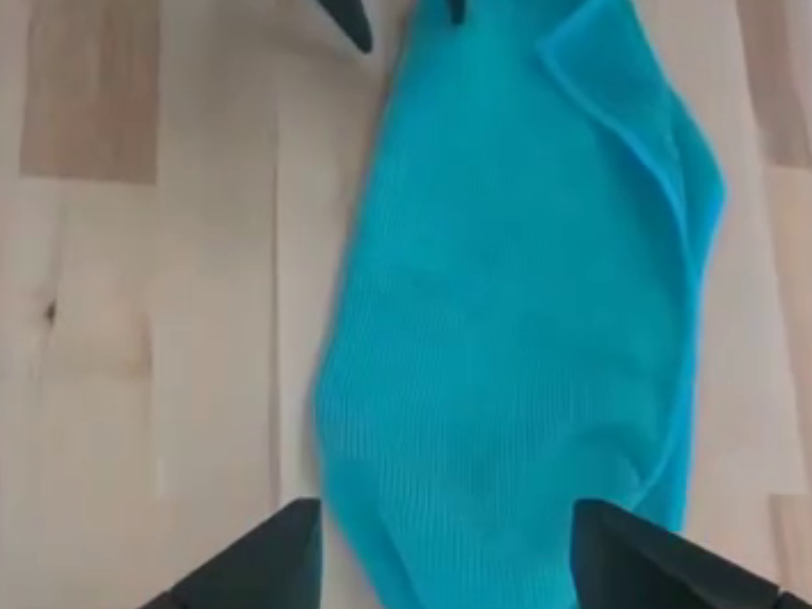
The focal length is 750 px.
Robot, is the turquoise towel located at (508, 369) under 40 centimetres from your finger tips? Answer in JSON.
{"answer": true}
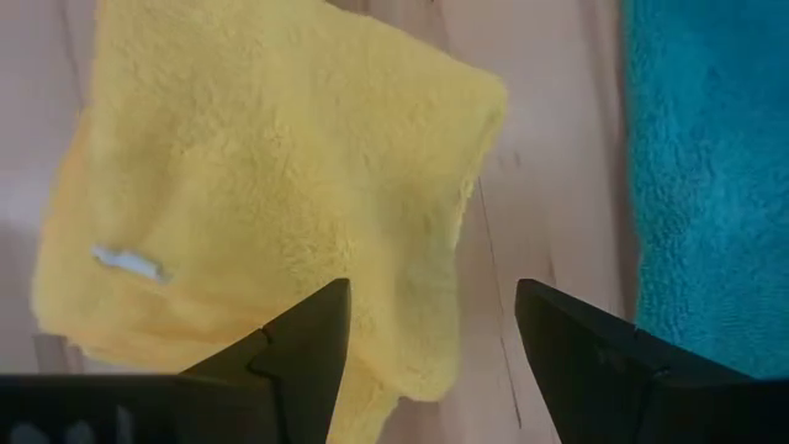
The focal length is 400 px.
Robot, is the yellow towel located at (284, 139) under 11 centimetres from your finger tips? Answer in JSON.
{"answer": true}
